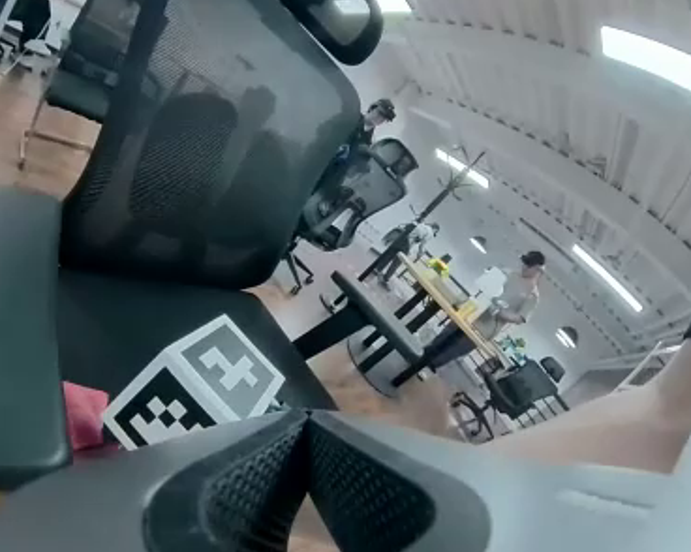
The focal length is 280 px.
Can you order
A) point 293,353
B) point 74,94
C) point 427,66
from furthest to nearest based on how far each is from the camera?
point 427,66 > point 74,94 > point 293,353

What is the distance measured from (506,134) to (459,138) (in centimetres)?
65.6

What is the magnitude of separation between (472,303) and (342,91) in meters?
1.304

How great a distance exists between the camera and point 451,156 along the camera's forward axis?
12.648ft

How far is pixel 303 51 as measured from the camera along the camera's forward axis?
0.411 meters

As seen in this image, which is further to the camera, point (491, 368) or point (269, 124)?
point (491, 368)

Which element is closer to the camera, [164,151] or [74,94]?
[164,151]

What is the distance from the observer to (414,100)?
3929 mm

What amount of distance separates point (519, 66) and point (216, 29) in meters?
2.972

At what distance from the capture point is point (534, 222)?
3.964 metres

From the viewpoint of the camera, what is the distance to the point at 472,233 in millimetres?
4414

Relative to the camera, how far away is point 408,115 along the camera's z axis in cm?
406.8

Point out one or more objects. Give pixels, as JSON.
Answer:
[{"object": "mesh backrest", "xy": [207, 124]}]

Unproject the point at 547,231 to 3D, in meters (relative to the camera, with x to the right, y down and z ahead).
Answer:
(2.990, -0.651, 3.849)

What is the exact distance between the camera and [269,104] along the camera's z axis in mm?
408

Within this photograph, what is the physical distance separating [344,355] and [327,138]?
56.23 inches

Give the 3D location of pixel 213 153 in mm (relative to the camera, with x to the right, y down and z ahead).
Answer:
(-192, -187, 377)

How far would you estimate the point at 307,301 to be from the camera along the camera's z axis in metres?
1.931
